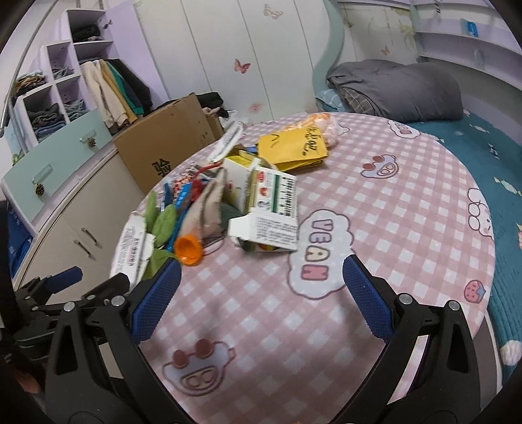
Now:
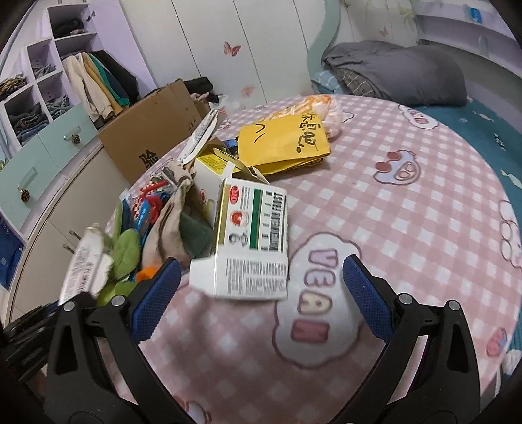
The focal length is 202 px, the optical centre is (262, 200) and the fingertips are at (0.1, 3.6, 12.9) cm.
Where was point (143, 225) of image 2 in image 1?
[182, 204]
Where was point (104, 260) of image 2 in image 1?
[148, 235]
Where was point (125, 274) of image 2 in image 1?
[160, 244]
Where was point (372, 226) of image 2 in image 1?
[358, 205]
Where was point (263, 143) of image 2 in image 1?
[277, 148]
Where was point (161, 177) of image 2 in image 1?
[194, 171]
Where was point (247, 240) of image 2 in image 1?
[270, 206]
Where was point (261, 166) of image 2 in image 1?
[277, 164]
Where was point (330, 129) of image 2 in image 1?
[328, 140]
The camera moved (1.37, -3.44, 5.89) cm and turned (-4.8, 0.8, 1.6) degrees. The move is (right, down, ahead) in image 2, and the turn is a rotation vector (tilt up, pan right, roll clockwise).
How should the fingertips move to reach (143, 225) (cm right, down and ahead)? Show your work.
Match in image 1: (182, 204)
Lens distortion: too large to triangulate
Estimated depth ~ 16.0 cm
Right of the camera ~ -10.8 cm
Down from the camera ~ 2.2 cm
Offset = (right, down, depth) - fingertips = (-10.8, 2.2, 16.0) - (0.1, 3.6, 12.9) = (-10.9, -1.4, 3.1) cm
Would closing now pinch that exact spot? no
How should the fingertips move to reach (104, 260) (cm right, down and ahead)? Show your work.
Match in image 1: (148, 235)
Lens distortion: too large to triangulate
Estimated depth ~ 14.6 cm
Right of the camera ~ -15.5 cm
Down from the camera ~ 5.8 cm
Offset = (right, down, depth) - fingertips = (-15.5, 5.8, 14.6) - (0.1, 3.6, 12.9) = (-15.6, 2.2, 1.7) cm
Would closing now pinch that exact spot? no
